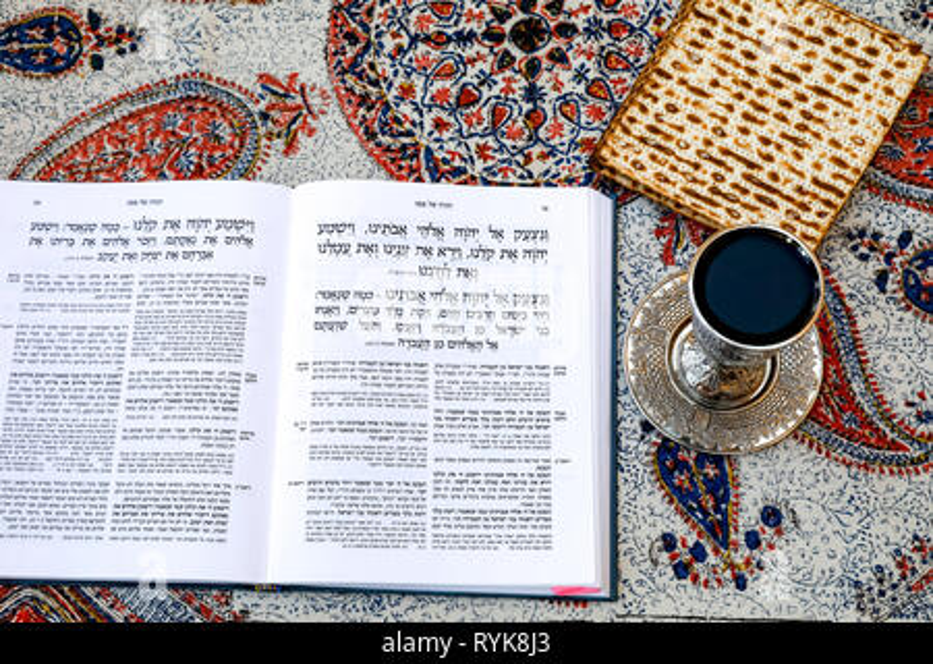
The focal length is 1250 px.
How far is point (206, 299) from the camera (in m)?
0.858
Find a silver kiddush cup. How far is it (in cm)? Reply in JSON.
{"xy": [728, 341], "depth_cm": 73.8}
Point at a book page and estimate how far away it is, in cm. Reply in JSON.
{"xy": [436, 391], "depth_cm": 84.6}
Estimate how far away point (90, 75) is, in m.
0.930
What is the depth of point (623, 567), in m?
0.834
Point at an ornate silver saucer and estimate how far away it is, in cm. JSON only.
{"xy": [708, 389], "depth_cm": 84.2}
